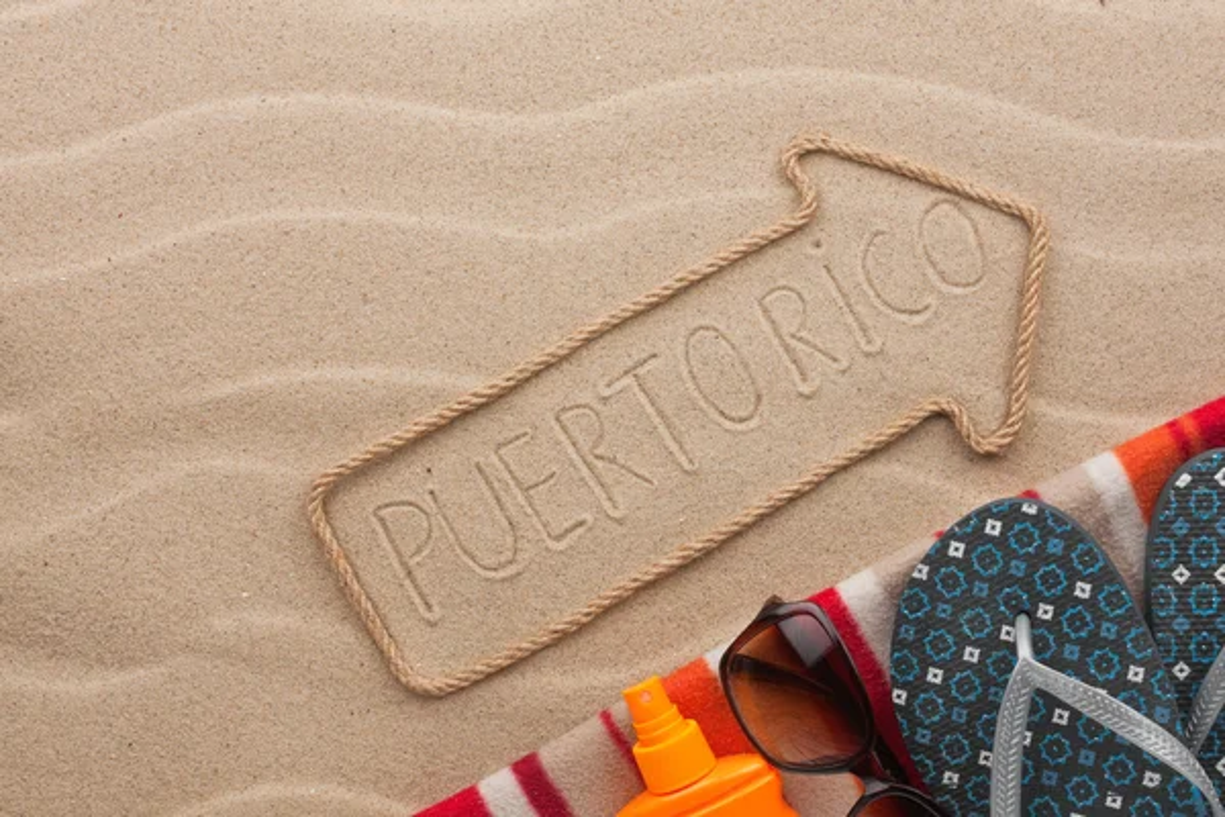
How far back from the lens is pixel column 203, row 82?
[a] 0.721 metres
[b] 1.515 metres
a
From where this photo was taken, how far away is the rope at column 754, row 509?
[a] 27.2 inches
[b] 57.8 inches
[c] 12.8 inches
a
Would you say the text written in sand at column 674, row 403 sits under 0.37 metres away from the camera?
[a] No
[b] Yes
a
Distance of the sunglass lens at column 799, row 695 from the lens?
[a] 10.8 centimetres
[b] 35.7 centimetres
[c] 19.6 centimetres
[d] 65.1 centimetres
d
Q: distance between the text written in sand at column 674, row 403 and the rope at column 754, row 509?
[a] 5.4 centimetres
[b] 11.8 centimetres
a
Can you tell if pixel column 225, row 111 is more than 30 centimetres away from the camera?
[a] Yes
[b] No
a
